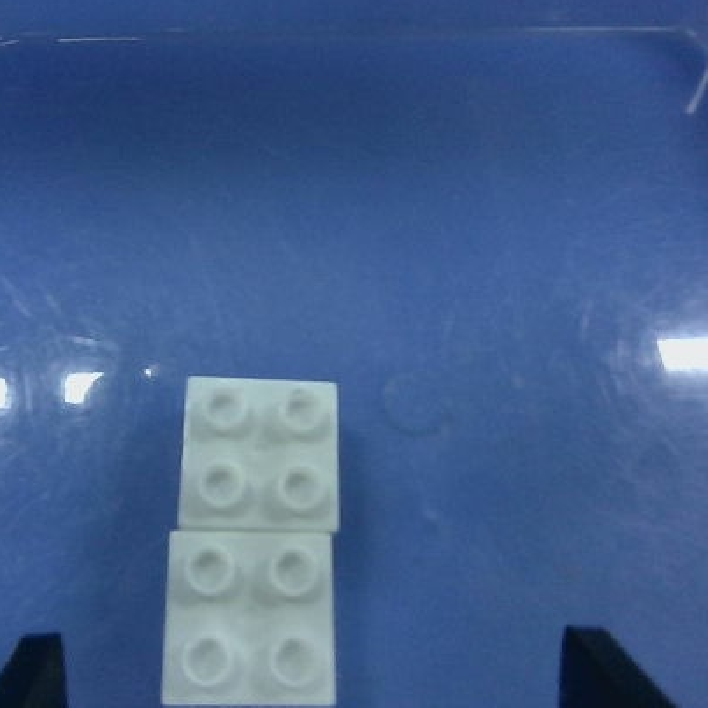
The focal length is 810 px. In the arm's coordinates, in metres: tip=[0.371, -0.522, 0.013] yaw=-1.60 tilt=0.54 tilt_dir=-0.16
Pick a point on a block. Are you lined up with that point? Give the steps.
Block: pixel (250, 594)
Going straight down, the gripper lands at: (309, 656)
Offset right in the image ≈ -0.012 m
Offset up in the image ≈ 0.011 m
Image right, in the arm's axes = (cos(yaw), sin(yaw)) = (cos(-1.60), sin(-1.60)) = (-0.029, -1.000)
Image up, in the arm's axes = (-sin(yaw), cos(yaw)) = (1.000, -0.029)
Move = offset right × image right + offset up × image up = -0.012 × (-0.029, -1.000) + 0.011 × (1.000, -0.029) = (0.011, 0.012) m
Target = tip + move = (0.371, -0.522) + (0.011, 0.012) = (0.382, -0.510) m
Distance to move = √(0.011² + 0.012²) = 0.016 m
Lined up (within 0.02 m)? 0.016 < 0.02, so yes
